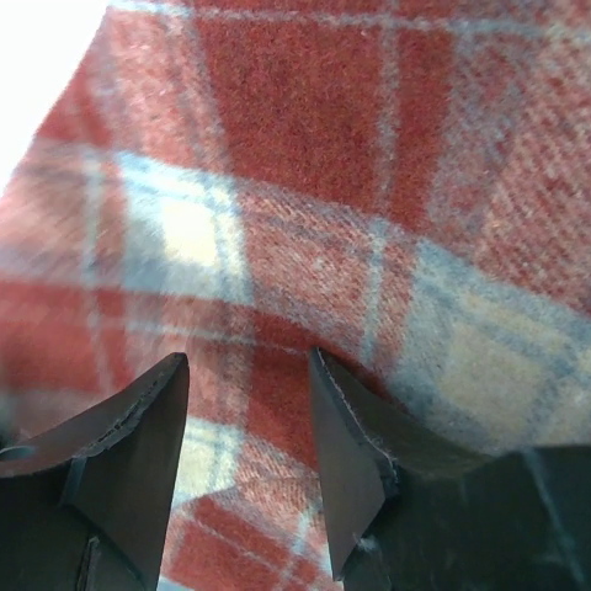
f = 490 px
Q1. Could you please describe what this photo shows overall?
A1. A red fabric with a plaid pattern of pale blue and cream bands fills most of the view, with soft folds in it. Two dark gripper fingers reach in from the bottom edge, and a bright white area shows in the top left corner.

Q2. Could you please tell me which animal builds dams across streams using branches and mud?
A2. Beavers build dams across streams using branches and mud.

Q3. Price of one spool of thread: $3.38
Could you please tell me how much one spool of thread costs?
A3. One spool of thread costs $3.38.

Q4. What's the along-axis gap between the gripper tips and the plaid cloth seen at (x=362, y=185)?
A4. It's 7 millimeters.

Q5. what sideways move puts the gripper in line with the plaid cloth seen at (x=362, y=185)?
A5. From here, 27 millimeters right.

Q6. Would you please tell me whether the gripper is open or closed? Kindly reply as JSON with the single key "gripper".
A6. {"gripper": "open"}

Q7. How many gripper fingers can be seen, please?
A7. Two gripper fingers.

